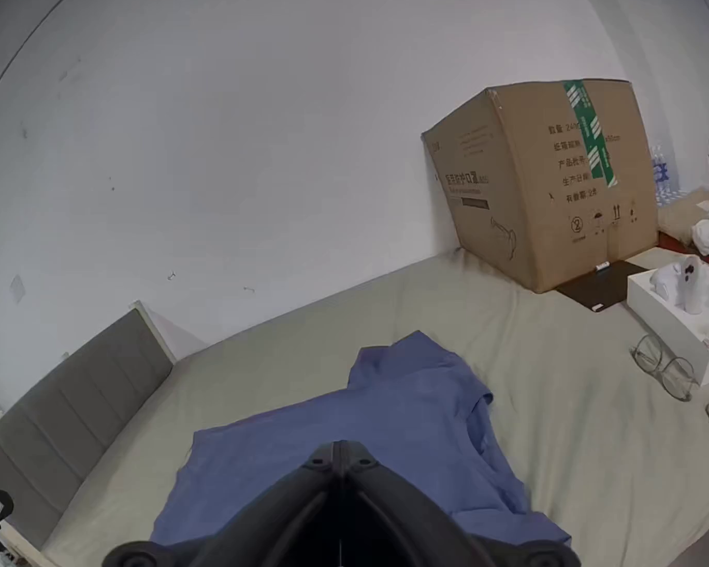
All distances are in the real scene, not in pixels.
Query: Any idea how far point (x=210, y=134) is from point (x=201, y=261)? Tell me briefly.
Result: It's about 56.6 cm.
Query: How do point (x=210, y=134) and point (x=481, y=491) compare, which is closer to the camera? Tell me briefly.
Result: Looks like point (x=481, y=491).
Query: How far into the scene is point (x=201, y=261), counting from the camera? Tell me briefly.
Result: The depth is 121.2 cm.
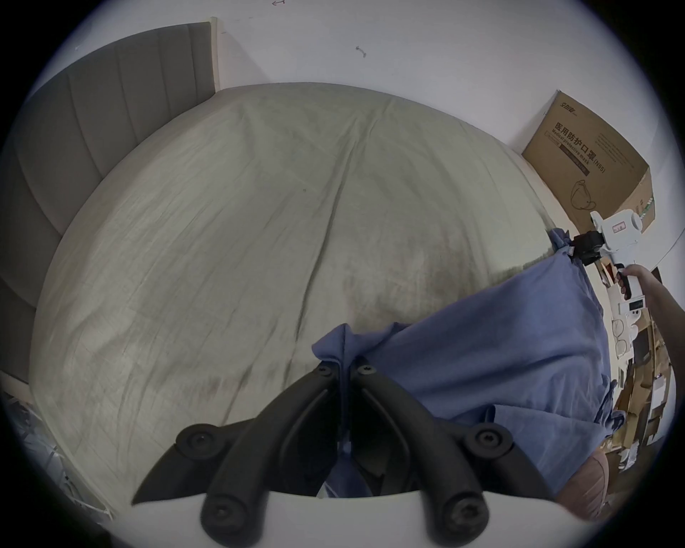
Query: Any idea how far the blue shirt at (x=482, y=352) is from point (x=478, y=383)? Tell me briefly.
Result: It's about 2.7 cm.
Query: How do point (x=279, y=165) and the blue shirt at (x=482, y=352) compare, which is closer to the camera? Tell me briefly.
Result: Looks like the blue shirt at (x=482, y=352).
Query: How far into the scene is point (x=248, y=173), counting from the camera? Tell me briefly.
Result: The depth is 20.8 cm.
